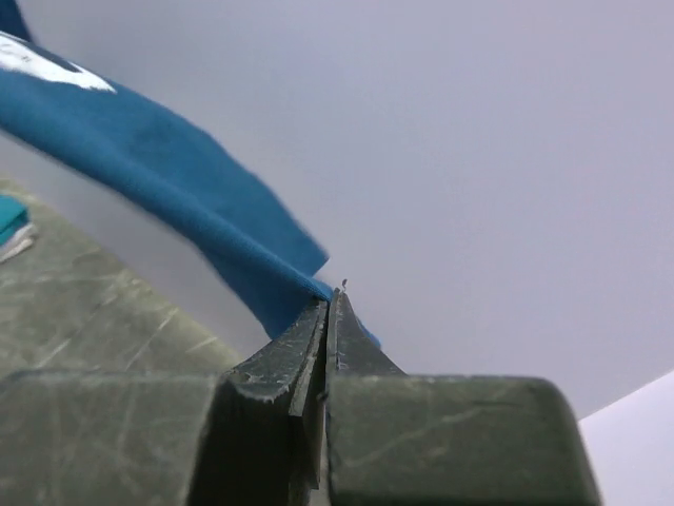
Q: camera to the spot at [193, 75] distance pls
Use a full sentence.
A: From the lens, the spot at [193, 75] is about 559 millimetres away.
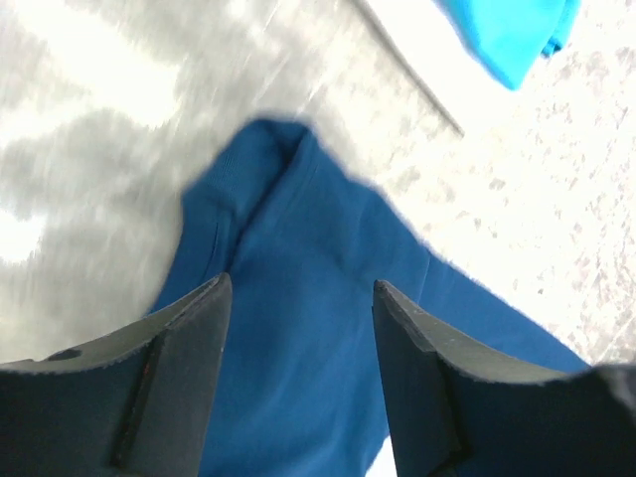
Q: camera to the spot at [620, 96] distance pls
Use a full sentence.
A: From the lens, the spot at [620, 96] is about 371 millimetres away.
